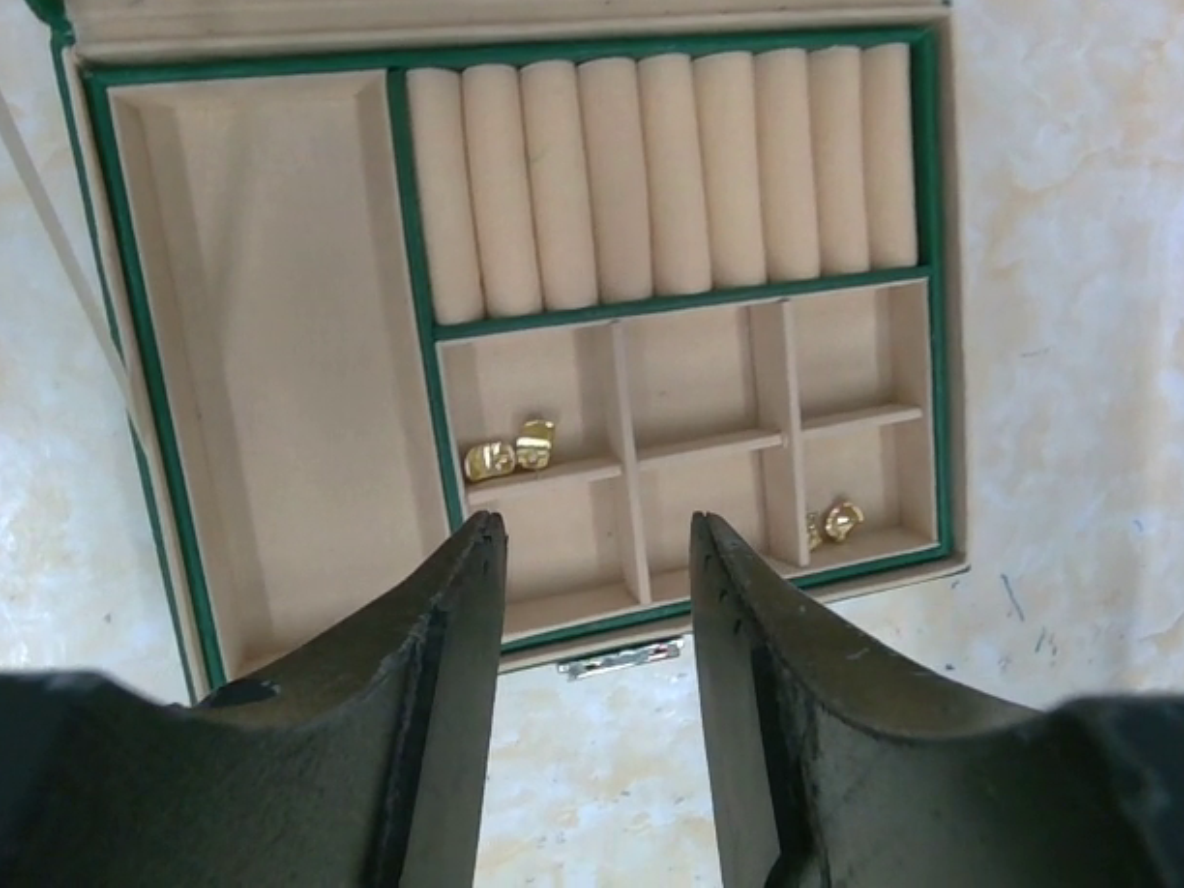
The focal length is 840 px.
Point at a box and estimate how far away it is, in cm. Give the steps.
Location: (409, 269)
Endpoints: (113, 326), (956, 326)
Span in pixels = 956 - 113 = 843 px
Real span ≈ 22.1 cm
Distance = focal length × real span / span in pixels = 840 × 22.1 / 843 = 22.0 cm
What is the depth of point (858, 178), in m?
0.226
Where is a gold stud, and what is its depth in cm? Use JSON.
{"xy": [488, 461], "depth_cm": 22.1}
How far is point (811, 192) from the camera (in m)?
0.221
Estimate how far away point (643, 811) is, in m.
0.313
